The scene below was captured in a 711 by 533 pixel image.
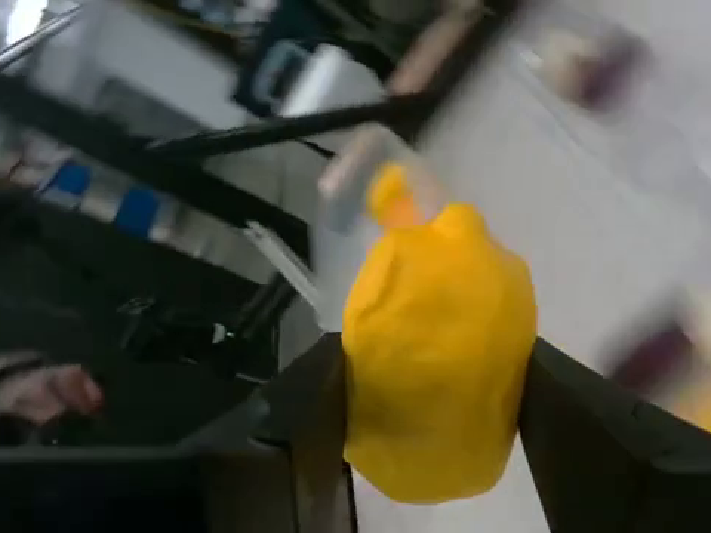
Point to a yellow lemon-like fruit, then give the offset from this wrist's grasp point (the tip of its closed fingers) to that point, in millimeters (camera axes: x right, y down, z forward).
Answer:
(436, 370), offset (-3, 0, -20)

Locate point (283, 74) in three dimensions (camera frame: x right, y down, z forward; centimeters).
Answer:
(-34.2, -92.7, 235.2)

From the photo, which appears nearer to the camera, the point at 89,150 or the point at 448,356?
the point at 448,356

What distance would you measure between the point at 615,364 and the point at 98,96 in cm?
467.1

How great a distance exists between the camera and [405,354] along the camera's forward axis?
89 millimetres

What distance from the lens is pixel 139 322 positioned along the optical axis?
665 mm

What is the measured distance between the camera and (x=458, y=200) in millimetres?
428

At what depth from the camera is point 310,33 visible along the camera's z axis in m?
2.297

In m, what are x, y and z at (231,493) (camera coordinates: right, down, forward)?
(-0.010, 0.019, 0.041)

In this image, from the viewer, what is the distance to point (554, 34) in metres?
0.407

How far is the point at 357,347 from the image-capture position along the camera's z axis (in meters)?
0.092

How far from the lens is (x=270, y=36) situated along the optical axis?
7.473 feet

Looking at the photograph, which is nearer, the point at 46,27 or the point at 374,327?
the point at 374,327

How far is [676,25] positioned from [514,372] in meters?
0.328

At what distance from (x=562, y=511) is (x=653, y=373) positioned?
6.34 inches

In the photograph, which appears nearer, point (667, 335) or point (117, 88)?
point (667, 335)

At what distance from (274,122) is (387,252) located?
456mm

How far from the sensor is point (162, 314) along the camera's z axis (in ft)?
2.266
